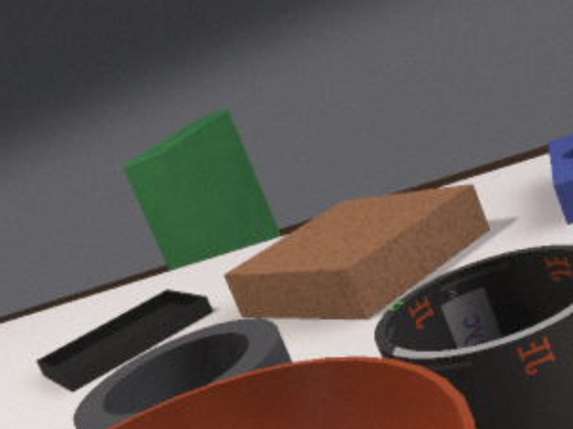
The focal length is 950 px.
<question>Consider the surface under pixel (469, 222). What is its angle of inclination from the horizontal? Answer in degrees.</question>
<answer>90</answer>
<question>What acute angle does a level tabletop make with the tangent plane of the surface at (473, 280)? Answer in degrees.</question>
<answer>89</answer>
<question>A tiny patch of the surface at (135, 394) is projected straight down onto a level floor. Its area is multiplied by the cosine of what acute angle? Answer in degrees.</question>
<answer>90</answer>
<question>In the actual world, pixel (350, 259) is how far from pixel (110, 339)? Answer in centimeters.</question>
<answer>24.9</answer>
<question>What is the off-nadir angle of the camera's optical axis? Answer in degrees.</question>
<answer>78</answer>
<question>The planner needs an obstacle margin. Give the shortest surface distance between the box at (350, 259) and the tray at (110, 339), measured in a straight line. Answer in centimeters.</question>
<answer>4.6</answer>
